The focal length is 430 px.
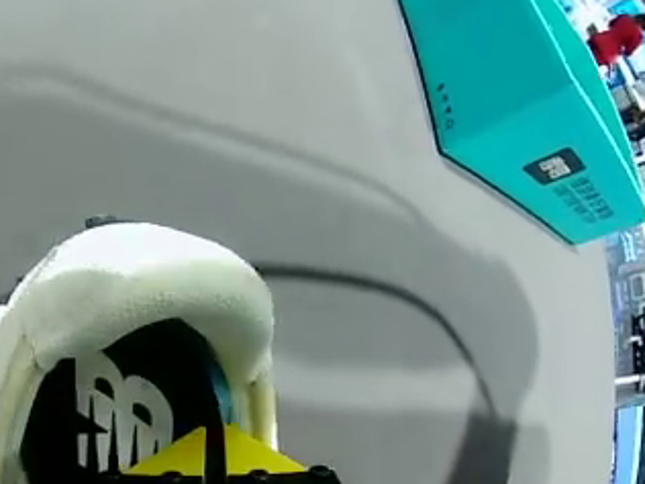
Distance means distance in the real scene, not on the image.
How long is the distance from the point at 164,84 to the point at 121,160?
0.06 m

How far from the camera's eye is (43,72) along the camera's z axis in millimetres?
171

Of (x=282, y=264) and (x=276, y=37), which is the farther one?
(x=276, y=37)

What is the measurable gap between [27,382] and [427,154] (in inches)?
13.35

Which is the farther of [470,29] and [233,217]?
[470,29]

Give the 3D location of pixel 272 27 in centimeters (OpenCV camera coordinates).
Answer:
(-2.8, -15.4, 28.4)

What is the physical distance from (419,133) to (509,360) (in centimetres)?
21.5

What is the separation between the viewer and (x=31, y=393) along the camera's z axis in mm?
69

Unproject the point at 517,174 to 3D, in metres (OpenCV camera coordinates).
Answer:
(0.194, -0.067, 0.393)

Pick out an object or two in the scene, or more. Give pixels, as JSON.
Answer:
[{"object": "shoe", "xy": [127, 282]}]

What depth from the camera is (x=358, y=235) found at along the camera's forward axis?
27.2cm

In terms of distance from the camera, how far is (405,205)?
12.32 inches

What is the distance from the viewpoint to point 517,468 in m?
0.35

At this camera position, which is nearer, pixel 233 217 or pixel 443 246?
pixel 233 217

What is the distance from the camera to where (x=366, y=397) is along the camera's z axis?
0.24m

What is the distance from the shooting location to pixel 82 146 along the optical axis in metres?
0.17

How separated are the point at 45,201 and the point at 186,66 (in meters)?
0.12

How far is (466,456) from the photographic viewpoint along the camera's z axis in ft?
0.97
